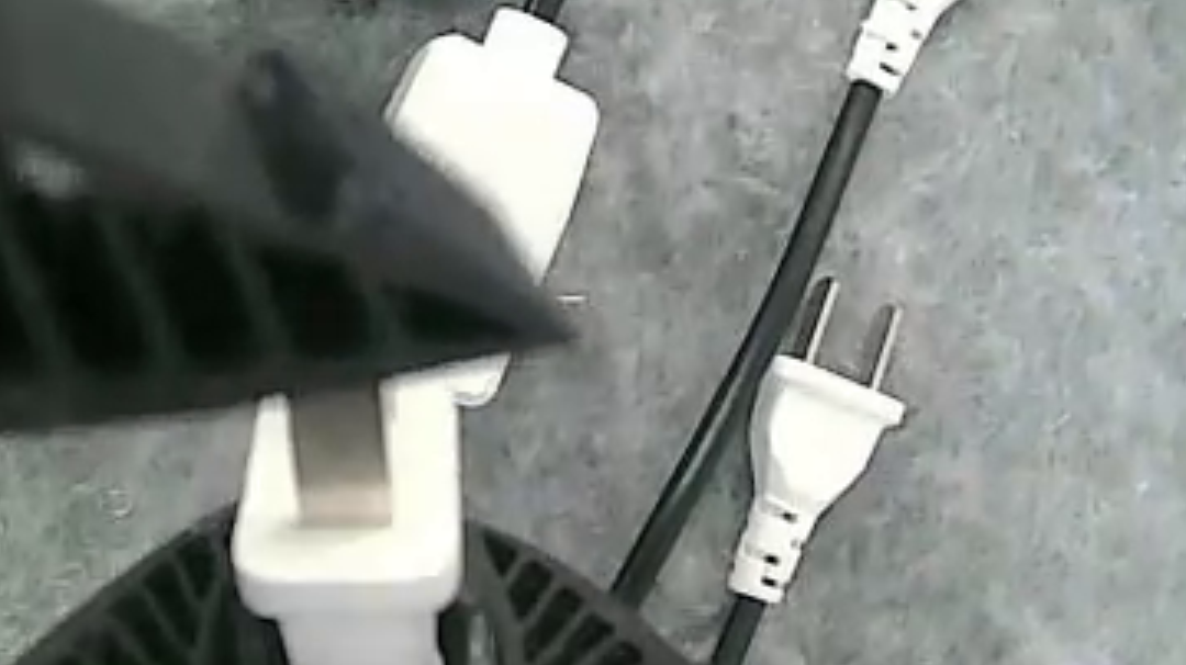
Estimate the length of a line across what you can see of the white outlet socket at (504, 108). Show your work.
True size ~ 3.0 cm
Edge pixels: (439, 40), (582, 190)
Apparent size = sqrt((582 - 439)**2 + (190 - 40)**2) = 207 px
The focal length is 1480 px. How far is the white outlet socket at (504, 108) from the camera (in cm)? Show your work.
Depth = focal length * true size / apparent size = 1480 * 3.0 / 207 = 21.4 cm
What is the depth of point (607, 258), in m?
0.238
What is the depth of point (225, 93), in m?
0.064
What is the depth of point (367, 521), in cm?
10.5
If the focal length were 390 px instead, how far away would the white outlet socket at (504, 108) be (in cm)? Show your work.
Depth = focal length * true size / apparent size = 390 * 3.0 / 207 = 5.7 cm
